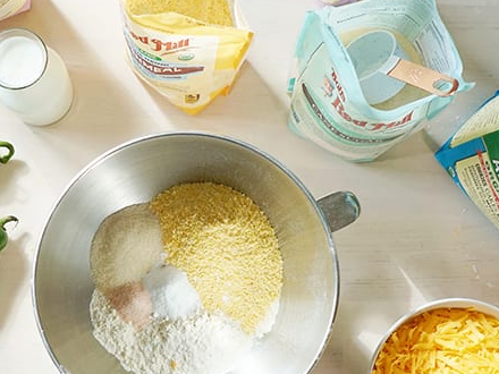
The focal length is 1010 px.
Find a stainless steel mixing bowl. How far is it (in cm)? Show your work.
Position in the image: (141, 186)
Endpoints: (36, 317), (356, 215)
Span in pixels = sqrt((356 - 36)**2 + (317 - 215)**2) = 336 px
True span ~ 26.0 cm
Depth = focal length * true span / span in pixels = 1010 * 26.0 / 336 = 78.2 cm
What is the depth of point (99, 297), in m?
0.823
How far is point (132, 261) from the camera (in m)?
0.828
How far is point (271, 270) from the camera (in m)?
0.816
